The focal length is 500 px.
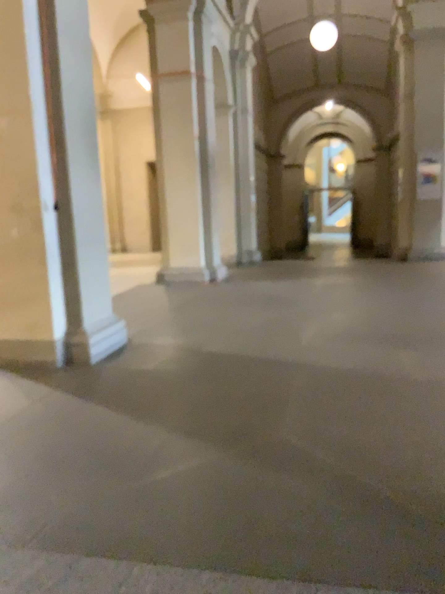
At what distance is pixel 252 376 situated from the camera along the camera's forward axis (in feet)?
11.4

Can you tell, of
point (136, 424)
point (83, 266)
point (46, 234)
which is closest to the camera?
point (136, 424)

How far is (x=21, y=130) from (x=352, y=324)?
328cm

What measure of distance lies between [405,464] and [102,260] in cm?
287

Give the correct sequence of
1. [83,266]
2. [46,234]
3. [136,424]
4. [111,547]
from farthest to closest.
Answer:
[83,266] > [46,234] > [136,424] > [111,547]

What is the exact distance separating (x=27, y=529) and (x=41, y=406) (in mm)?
1287

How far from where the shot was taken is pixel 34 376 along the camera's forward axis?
370 cm

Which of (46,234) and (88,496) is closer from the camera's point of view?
(88,496)

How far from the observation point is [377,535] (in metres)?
1.76

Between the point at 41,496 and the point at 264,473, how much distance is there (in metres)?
0.94

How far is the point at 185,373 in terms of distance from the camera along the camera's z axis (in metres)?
3.59

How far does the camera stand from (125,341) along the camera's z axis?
4477mm

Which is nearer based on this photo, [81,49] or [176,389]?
[176,389]

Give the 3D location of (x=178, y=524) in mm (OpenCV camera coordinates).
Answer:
(-160, 870, 1874)

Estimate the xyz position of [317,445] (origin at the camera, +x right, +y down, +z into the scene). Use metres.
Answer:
(0.47, 0.75, 2.44)

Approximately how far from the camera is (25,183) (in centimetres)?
377

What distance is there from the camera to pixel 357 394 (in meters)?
3.08

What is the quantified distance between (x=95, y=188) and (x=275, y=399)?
2.30m

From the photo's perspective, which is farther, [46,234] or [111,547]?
[46,234]

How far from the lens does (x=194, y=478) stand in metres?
2.19

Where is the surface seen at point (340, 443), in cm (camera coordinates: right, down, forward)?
(58, 74, 245)

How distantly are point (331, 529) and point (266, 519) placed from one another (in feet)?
0.78

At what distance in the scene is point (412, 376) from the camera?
336 centimetres
